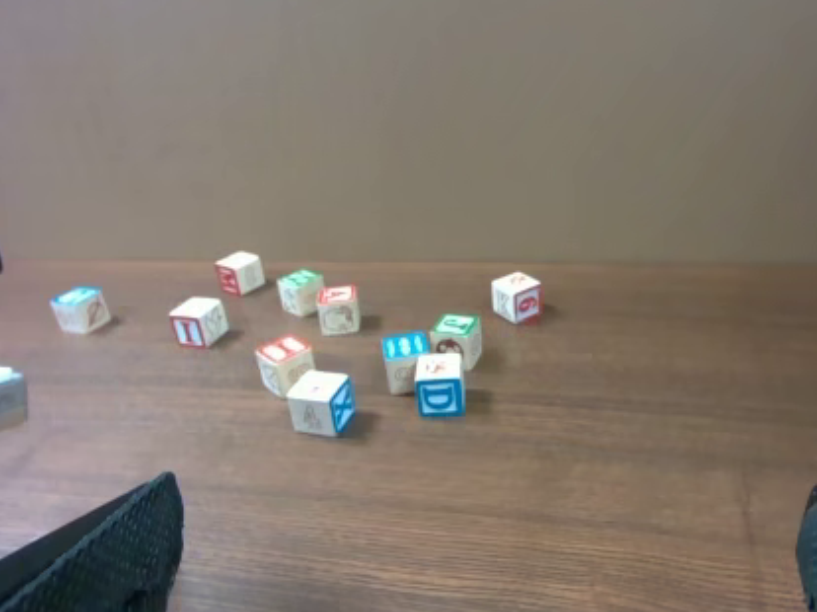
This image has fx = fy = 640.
Input: How should I move, left or right, to get my gripper in line with the red-faced cube at (285,358)?
Output: It's left for the red-faced cube at (285,358).
Input: how far sideways is the blue-faced cube at (439,372) from the tool tip
In mm, please.
Output: Roughly 35 millimeters left for the blue-faced cube at (439,372).
Input: how far is the blue-faced cube at (439,372) in front of gripper along the direction its pointing
In mm, please.
Output: 276 millimeters from the fingertips.
Input: How much approach distance remains between the fingertips and the red-faced cube at (285,358) in mm?
Output: About 303 millimeters, forward only.
